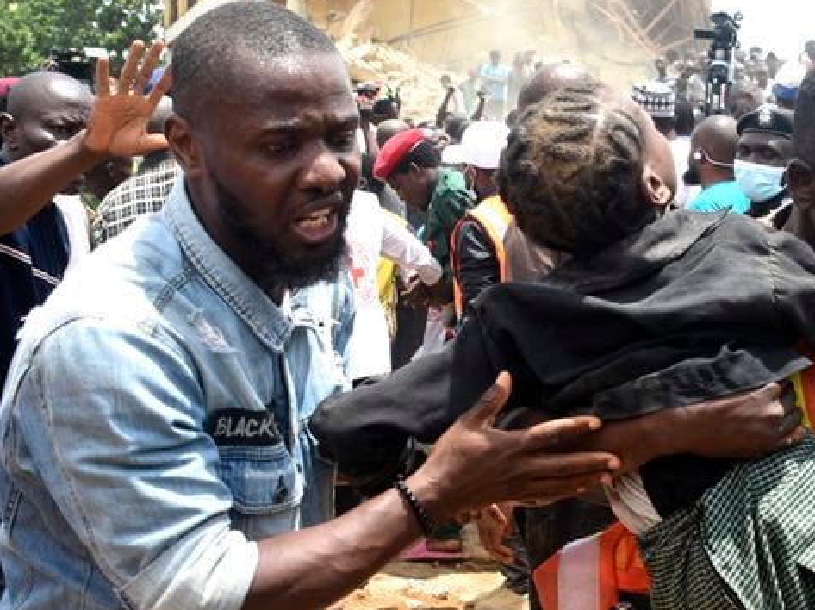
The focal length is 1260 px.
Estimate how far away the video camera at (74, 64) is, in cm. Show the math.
Edges: (48, 60), (109, 60)
Physical size ≈ 26.0 cm
Size in the image = 109 - 48 = 61 px
Depth = focal length * physical size / size in the image = 1260 * 26.0 / 61 = 537.0 cm
